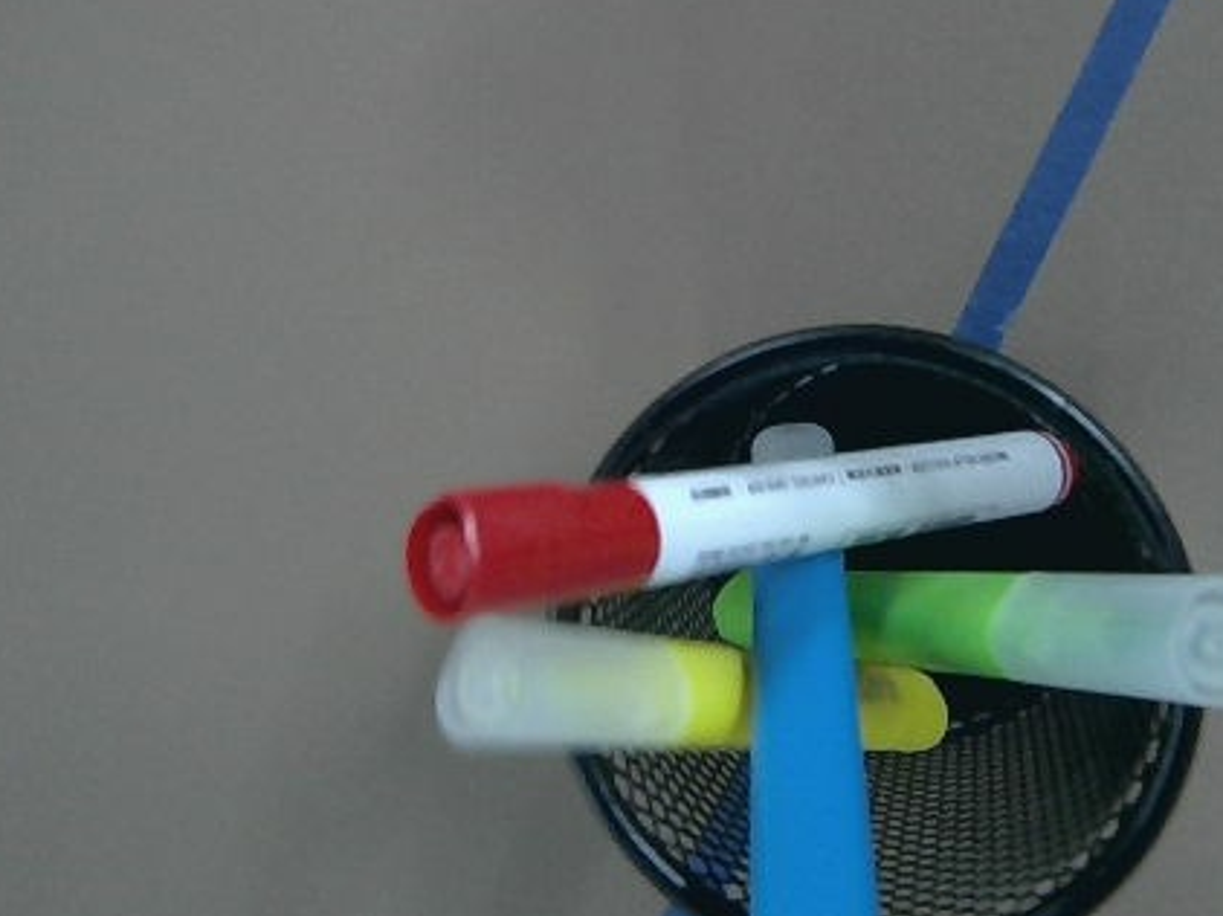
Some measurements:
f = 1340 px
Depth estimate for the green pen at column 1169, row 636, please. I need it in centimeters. 14.7 cm
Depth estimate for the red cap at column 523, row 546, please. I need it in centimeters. 14.2 cm
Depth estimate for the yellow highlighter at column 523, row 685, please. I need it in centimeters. 15.4 cm
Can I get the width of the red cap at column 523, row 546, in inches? 0.5 in
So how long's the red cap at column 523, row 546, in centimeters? 2.9 cm
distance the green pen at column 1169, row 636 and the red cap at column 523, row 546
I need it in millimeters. 71 mm
